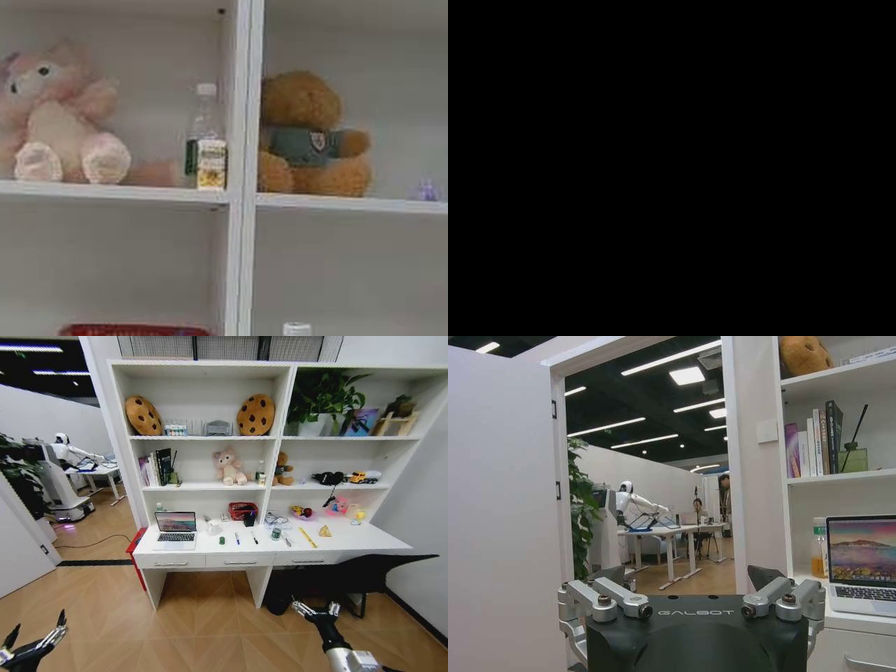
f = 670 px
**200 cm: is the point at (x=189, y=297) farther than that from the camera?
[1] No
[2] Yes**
1

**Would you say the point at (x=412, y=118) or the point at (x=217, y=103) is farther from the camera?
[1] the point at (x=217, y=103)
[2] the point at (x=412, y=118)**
2

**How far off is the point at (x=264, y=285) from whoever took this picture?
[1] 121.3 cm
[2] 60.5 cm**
1

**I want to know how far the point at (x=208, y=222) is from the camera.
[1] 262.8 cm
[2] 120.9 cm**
2

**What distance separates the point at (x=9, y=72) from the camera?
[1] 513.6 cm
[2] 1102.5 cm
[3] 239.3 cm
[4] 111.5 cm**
4

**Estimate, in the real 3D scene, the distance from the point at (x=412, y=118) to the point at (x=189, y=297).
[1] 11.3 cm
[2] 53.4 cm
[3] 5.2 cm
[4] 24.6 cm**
2

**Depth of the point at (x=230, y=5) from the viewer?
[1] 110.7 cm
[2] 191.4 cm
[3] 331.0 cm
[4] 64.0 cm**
1

